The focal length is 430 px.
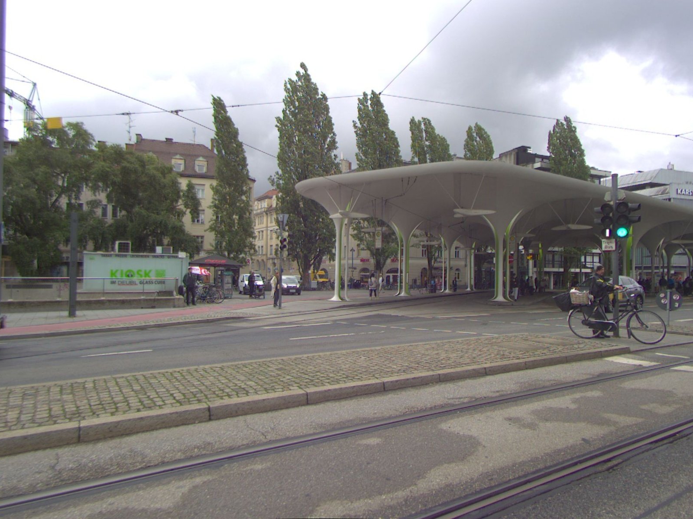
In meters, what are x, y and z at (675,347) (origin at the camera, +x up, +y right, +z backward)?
(-1.72, 6.67, -9.00)

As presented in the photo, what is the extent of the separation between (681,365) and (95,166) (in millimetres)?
45861

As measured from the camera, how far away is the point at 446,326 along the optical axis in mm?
11952

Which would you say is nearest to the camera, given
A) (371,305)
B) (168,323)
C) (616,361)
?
(616,361)

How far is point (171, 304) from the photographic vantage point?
18.2 meters

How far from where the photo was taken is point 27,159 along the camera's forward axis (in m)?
41.9

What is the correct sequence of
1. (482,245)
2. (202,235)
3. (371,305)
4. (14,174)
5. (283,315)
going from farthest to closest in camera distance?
(482,245), (202,235), (14,174), (371,305), (283,315)

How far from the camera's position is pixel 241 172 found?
53144mm

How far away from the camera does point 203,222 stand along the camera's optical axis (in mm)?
60098

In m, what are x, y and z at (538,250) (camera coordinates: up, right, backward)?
(1.05, 23.63, -53.89)

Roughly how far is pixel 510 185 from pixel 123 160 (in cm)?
3705

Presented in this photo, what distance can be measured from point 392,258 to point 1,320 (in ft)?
202

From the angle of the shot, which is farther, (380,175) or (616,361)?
(380,175)

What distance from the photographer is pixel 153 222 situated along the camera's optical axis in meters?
43.4

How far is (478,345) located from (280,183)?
49053mm

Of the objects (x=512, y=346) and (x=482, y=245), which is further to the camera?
(x=482, y=245)

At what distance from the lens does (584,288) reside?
10.4m

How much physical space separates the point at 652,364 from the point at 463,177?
1926 centimetres

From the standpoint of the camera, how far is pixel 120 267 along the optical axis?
24.5 metres

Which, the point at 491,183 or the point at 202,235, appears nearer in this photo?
the point at 491,183

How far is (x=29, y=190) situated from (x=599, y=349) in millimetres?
47351

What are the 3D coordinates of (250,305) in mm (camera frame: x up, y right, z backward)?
(-1958, -4184, -18460)

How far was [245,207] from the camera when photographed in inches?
2089
